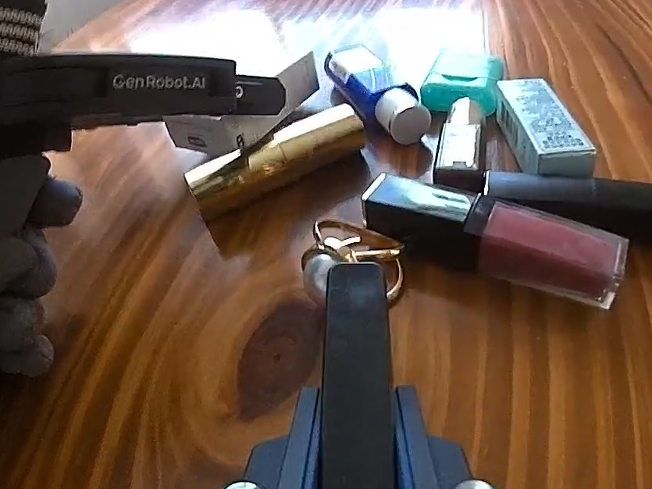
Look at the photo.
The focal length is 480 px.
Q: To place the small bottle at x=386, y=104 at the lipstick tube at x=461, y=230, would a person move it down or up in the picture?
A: Down.
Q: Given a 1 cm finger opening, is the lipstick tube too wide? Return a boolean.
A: True
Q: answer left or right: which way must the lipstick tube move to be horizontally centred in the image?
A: Left.
